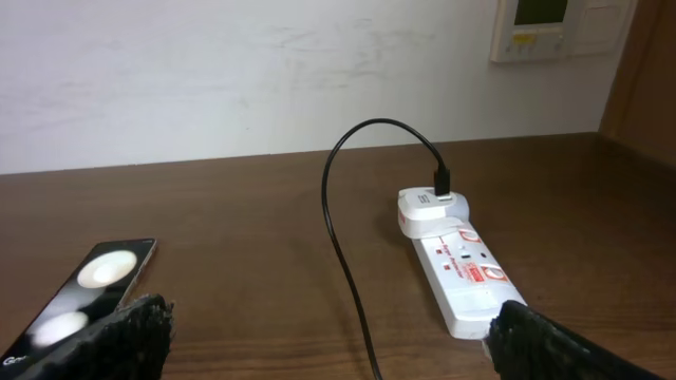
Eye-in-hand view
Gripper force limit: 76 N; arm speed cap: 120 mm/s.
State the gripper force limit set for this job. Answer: The gripper force limit is 76 N.
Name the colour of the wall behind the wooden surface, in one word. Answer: White
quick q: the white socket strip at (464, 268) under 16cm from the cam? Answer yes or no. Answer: no
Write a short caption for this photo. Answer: A black cable rises in a loop from a white power strip on a brown wooden surface, with a dark flat object off to the left.
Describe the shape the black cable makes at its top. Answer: The cable bends over in a rounded arch, like an upside-down U.
